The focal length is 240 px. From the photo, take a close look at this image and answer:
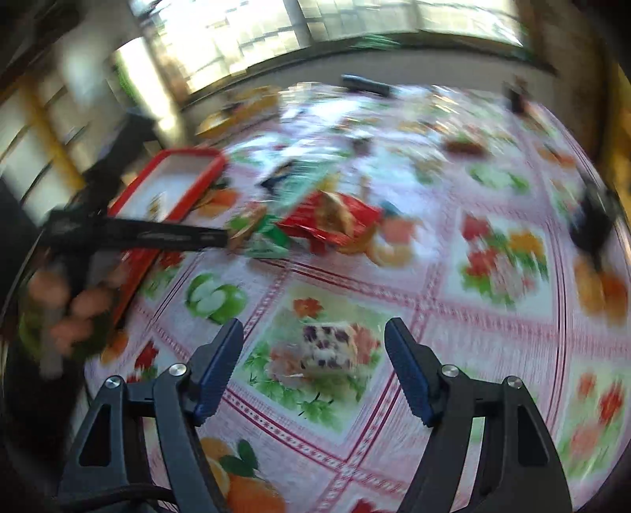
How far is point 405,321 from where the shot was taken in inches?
6.12

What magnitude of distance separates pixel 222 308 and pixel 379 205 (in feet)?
0.59

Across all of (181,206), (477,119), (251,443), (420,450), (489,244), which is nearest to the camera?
(420,450)

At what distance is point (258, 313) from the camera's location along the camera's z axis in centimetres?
19.6

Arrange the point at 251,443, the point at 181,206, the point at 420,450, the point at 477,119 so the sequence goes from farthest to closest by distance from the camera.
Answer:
1. the point at 477,119
2. the point at 181,206
3. the point at 251,443
4. the point at 420,450

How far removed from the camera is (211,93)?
1428mm

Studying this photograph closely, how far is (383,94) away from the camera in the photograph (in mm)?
470

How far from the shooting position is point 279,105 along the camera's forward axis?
1.368 ft

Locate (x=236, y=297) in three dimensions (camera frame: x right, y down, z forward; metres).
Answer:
(-0.070, 0.034, 0.213)

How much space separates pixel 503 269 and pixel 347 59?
133.2 cm

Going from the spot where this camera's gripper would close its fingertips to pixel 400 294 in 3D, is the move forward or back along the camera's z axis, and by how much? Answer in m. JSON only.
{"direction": "forward", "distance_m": 0.041}

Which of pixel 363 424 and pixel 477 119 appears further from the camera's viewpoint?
pixel 477 119

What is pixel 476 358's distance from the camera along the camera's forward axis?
0.12 metres

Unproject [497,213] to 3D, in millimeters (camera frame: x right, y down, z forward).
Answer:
(180, -46, 184)

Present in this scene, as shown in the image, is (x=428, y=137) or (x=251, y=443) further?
(x=428, y=137)

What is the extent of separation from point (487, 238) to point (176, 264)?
0.34 meters

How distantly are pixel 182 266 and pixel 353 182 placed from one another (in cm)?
22.0

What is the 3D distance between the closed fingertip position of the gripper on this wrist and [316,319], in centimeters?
5.0

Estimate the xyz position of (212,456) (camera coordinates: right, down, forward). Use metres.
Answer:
(-0.071, 0.140, 0.119)

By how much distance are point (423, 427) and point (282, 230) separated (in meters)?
0.18

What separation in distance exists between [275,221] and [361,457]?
20.1cm

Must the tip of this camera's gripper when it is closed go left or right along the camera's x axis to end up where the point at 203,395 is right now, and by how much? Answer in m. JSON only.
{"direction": "left", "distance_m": 0.037}

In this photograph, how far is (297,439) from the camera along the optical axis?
12.2 cm

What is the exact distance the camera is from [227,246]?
250 mm

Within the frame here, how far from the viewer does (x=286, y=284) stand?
8.15 inches

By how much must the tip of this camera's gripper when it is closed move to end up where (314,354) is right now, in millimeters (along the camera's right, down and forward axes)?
(0, 22, 14)

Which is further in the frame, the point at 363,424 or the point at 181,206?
the point at 181,206
